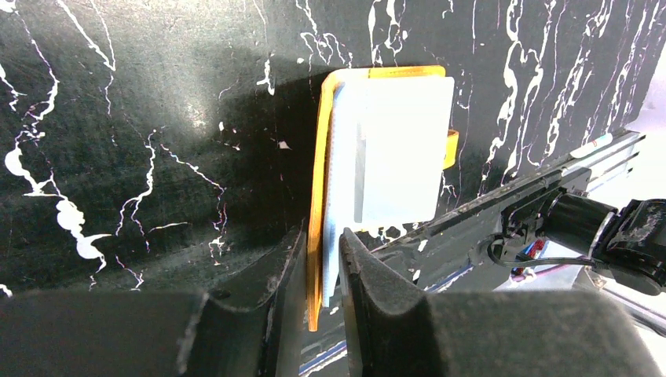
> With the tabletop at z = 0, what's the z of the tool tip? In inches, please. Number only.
1.9
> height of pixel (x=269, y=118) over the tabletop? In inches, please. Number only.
0.0
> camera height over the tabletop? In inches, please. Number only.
6.1
